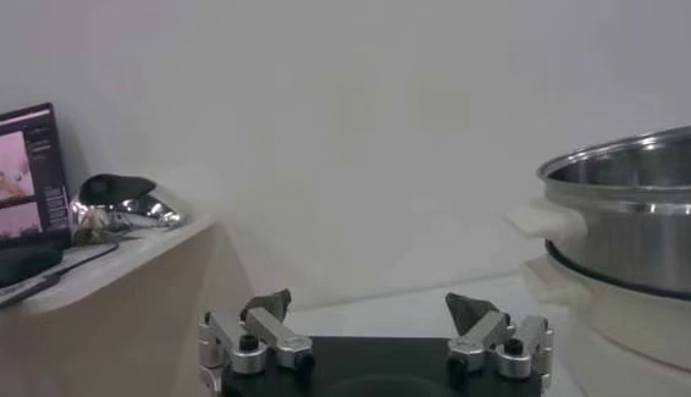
The estimated depth of the steamer wall at 652,214 from the camera is 252mm.
In this image, the depth of the surface at 449,95 is roughly 658mm.
The camera is separated from the surface at 637,16 by 590mm.
The surface at 228,6 sits 685mm from the camera.
Between the surface at 270,53 and the surface at 0,258, the object deeper in the scene is the surface at 270,53.
Seen from the camera, the surface at 534,130 lies at a depth of 647mm.
The camera sees the surface at 462,166 at a depth of 675mm.
